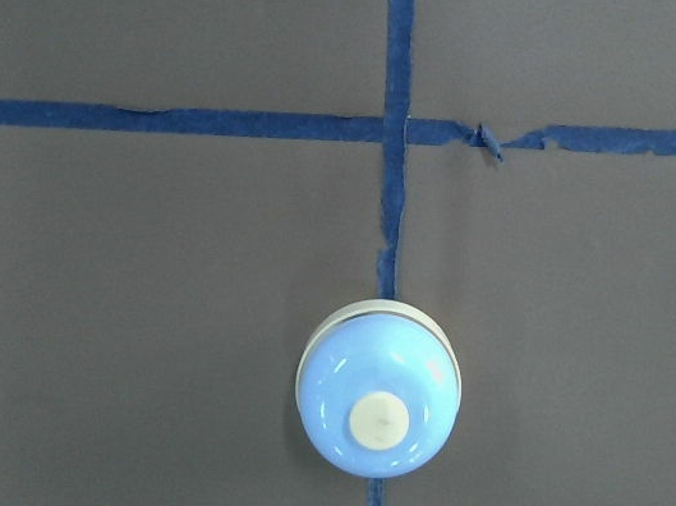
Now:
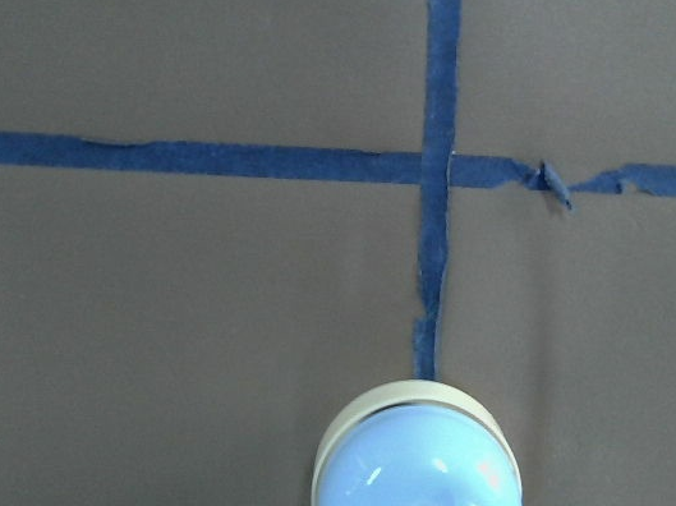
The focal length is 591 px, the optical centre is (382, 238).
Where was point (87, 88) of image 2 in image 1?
[120, 67]
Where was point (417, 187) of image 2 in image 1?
[380, 144]
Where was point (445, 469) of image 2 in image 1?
[397, 360]
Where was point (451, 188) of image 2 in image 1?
[407, 145]
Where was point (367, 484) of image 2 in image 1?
[334, 372]
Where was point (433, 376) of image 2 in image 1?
[393, 296]
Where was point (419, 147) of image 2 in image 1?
[382, 112]
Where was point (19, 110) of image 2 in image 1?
[67, 85]
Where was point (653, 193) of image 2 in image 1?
[570, 149]
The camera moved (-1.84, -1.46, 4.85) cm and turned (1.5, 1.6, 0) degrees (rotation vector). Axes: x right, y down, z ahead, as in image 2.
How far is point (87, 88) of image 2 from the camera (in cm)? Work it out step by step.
In image 1: (120, 67)
Lens distortion: small
Without the rotation = (120, 67) rotated by (-1.5, -1.6, 0) degrees = (102, 82)
Disparity in x = 102 - 87 = 15 px
Pixels from centre = 102 - 382 = -280 px
Depth = (focal length * move right - pixels from centre * move ahead) / disparity = (591 * (-1.84) - (-280) * 4.85) / 15 = (-1087.44 - (-1358)) / 15 = 270.56 / 15 = 18.0 cm
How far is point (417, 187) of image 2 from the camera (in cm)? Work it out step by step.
In image 1: (380, 144)
Lens distortion: small
Without the rotation = (380, 144) rotated by (-1.5, -1.6, 0) degrees = (364, 160)
Disparity in x = 364 - 417 = -53 px
Pixels from centre = 364 - 382 = -18 px
Depth = (focal length * move right - pixels from centre * move ahead) / disparity = (591 * (-1.84) - (-18) * 4.85) / (-53) = (-1087.44 - (-87.3)) / (-53) = -1000.14 / (-53) = 18.9 cm
